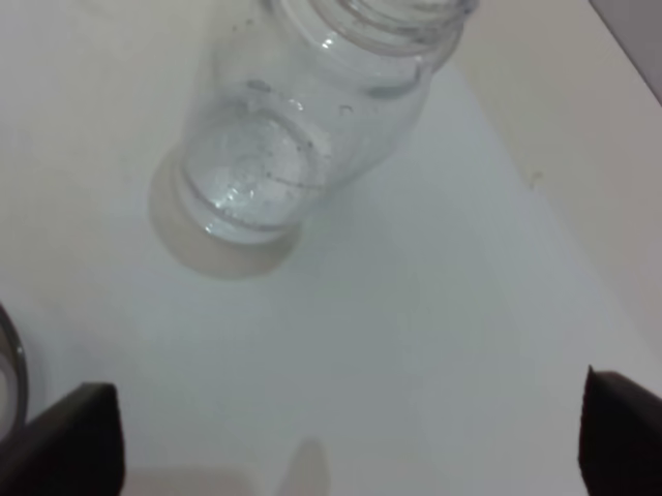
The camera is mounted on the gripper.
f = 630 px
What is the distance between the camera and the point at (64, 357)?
25.3 cm.
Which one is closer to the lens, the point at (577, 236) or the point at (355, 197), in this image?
The point at (355, 197).
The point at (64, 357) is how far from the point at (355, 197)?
14.8 cm.
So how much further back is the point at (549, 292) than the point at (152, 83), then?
6.1 cm.
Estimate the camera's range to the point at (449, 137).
33.5 cm.
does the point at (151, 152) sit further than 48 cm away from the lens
No.
